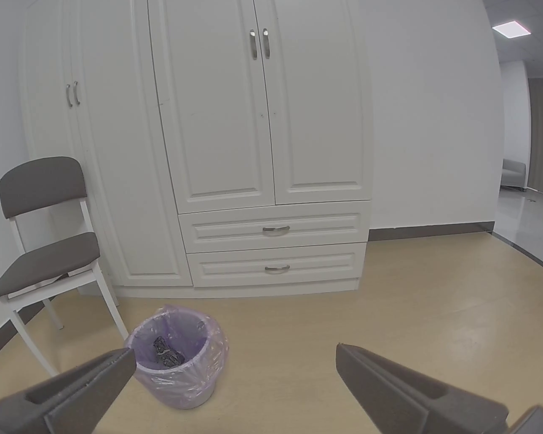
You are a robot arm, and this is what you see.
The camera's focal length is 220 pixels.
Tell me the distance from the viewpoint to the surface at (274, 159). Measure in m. 0.814 m
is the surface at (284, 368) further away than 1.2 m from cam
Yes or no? no
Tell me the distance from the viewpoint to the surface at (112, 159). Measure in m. 0.753 m
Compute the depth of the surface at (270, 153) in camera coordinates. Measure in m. 0.807 m
